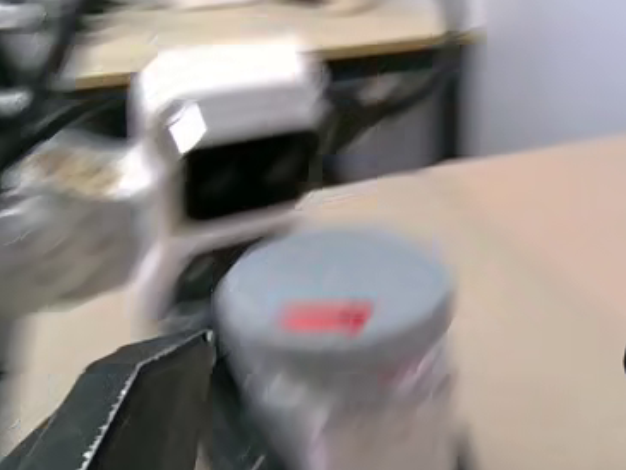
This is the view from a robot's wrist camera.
<question>Roughly how far is the spot at pixel (179,354) from the spot at pixel (323,386) in the actual scene? Tell me briefly.</question>
<answer>5.9 centimeters</answer>
<question>Roughly how far is the spot at pixel (160,313) from the spot at pixel (313,395) in the actual scene? Tell me briefly.</question>
<answer>8.6 centimeters</answer>
<question>Roughly how far is the spot at pixel (256,275) from the spot at pixel (313,367) in the actual scene? Tell me briefly.</question>
<answer>4.1 centimeters</answer>
<question>Along the viewing direction, how far away is the spot at pixel (179,354)? Tell me briefly.</question>
<answer>Depth: 8.8 centimeters.</answer>
